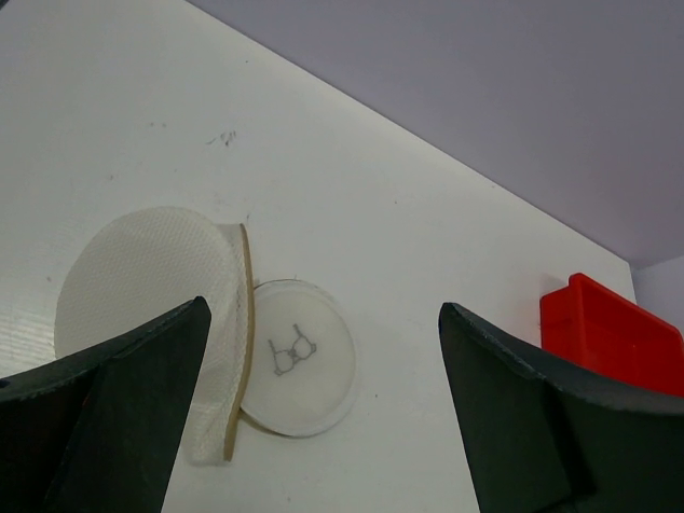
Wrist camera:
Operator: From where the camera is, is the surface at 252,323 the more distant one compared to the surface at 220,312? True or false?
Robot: True.
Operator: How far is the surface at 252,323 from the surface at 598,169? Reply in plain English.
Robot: I get 0.618m.
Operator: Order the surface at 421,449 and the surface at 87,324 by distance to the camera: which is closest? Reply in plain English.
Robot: It looks like the surface at 87,324 is nearer.
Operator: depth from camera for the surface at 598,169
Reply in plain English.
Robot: 0.689m.
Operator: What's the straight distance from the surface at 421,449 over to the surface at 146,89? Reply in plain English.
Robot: Approximately 0.518m.
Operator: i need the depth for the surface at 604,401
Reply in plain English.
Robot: Somewhere near 0.063m.
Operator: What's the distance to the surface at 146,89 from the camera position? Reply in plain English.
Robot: About 0.472m from the camera.
